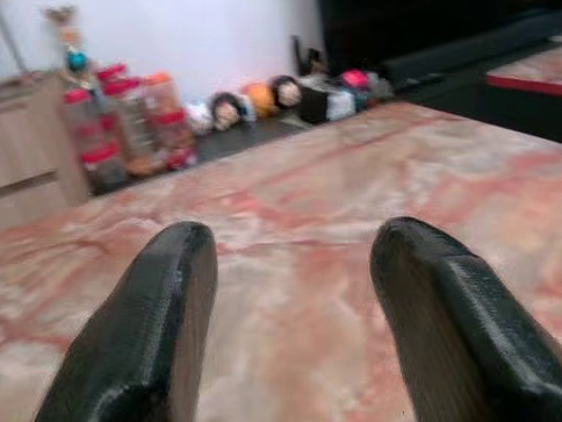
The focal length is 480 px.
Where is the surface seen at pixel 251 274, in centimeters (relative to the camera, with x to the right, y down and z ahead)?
(-2.9, 6.4, 47.3)

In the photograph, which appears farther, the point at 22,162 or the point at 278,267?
the point at 22,162

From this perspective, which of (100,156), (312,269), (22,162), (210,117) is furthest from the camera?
(210,117)

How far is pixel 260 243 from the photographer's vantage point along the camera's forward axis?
524 millimetres

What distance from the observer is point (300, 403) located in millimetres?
319

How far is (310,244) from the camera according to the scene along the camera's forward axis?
0.499 m

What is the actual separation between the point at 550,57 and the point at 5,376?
1.047 meters

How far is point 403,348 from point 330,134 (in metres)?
0.756

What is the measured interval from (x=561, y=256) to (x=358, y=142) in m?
0.402

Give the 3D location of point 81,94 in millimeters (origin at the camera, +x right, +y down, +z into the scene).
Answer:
(-510, -297, 1188)

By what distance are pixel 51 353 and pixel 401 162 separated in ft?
1.541

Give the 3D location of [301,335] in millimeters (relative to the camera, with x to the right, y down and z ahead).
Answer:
(16, 99, 378)

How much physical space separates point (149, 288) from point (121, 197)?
2.433 ft

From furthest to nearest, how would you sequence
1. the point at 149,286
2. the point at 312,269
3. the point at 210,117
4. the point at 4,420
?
the point at 210,117 → the point at 312,269 → the point at 4,420 → the point at 149,286

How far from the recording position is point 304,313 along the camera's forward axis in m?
0.401

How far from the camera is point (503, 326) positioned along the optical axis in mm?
67

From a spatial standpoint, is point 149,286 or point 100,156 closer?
point 149,286

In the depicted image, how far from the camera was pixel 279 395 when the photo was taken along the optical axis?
32.8cm

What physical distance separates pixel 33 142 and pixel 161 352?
40.52 inches

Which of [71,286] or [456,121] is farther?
[456,121]

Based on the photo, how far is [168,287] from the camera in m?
0.068

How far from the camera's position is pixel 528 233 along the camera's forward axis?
0.437 metres

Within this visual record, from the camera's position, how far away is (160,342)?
63 mm
